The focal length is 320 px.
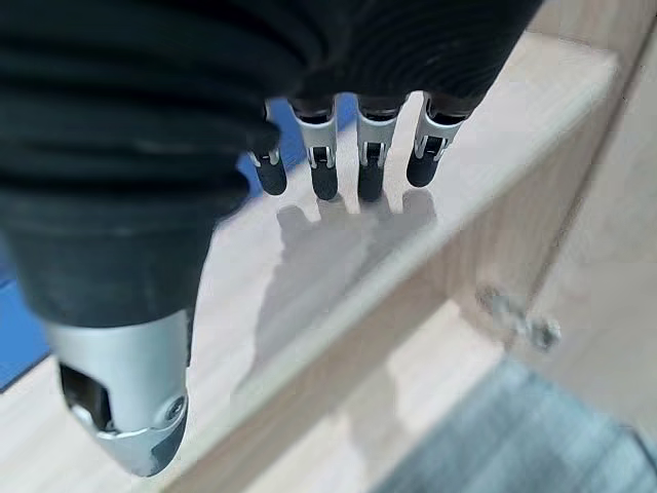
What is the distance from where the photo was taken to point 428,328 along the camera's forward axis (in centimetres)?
51.3

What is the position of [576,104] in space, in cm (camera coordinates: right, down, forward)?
(13.8, -8.2, 16.9)

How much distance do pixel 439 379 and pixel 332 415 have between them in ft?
0.552

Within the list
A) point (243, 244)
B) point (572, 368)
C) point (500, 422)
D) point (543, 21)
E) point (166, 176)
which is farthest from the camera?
point (500, 422)

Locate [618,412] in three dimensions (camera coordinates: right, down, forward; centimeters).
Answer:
(40.9, 20.1, 42.7)

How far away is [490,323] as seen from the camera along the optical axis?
1.557 ft

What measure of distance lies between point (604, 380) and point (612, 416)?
10.3 centimetres

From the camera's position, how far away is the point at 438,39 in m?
0.065

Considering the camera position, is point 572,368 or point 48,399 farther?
point 572,368

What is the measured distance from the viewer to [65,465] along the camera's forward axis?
0.459 feet

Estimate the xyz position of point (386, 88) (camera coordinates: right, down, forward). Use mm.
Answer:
(18, -42, 80)

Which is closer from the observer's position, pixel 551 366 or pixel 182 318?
pixel 182 318

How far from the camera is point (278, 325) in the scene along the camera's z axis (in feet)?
0.478

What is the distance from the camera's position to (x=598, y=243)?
0.896ft

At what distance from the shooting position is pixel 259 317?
0.149 m

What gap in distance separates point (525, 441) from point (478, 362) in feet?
0.412

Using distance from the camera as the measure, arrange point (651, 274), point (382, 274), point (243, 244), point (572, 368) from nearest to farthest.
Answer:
1. point (382, 274)
2. point (243, 244)
3. point (651, 274)
4. point (572, 368)

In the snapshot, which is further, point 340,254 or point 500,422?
point 500,422

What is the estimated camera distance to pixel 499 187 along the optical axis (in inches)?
6.19

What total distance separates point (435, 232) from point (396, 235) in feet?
0.059

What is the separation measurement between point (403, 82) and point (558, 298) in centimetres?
37.3

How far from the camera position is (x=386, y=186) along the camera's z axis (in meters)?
0.170

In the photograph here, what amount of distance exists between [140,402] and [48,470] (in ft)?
0.413
